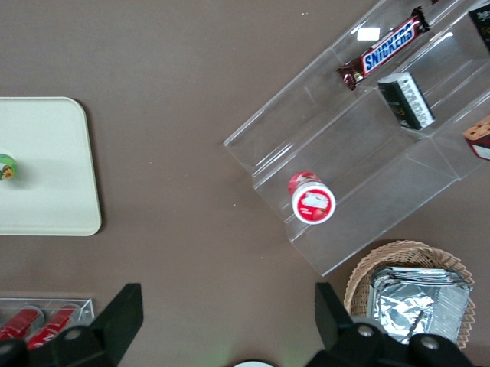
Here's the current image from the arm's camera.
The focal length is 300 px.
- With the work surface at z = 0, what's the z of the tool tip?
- Roughly 40.0 centimeters.
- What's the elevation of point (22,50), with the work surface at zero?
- Roughly 0.0 centimeters.
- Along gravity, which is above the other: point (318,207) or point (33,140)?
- Point (318,207).
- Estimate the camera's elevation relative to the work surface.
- Roughly 53.3 centimeters.
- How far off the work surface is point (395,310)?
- Roughly 5.4 centimeters.
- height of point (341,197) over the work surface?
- Roughly 14.0 centimeters.
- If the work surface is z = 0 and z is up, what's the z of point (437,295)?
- Roughly 5.1 centimeters.
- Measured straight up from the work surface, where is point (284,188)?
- Roughly 8.9 centimeters.
